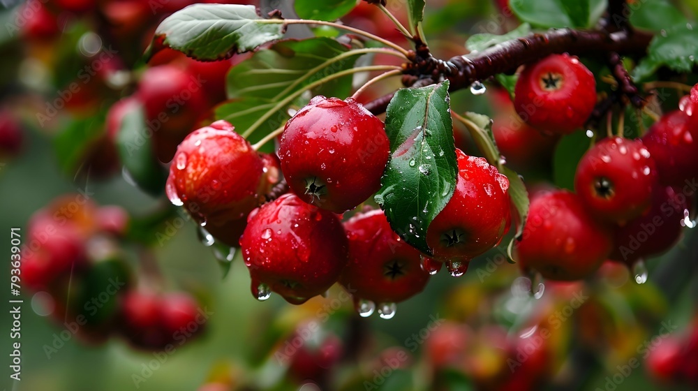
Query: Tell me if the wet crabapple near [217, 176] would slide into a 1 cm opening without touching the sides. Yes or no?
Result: no
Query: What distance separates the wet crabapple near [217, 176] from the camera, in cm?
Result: 23.4 cm
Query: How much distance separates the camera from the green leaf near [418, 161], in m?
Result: 0.206 m
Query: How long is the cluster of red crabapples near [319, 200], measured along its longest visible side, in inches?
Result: 3.0 in
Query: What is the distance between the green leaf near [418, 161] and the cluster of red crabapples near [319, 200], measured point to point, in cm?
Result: 2.4 cm
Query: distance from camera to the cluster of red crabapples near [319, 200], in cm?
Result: 21.7 cm
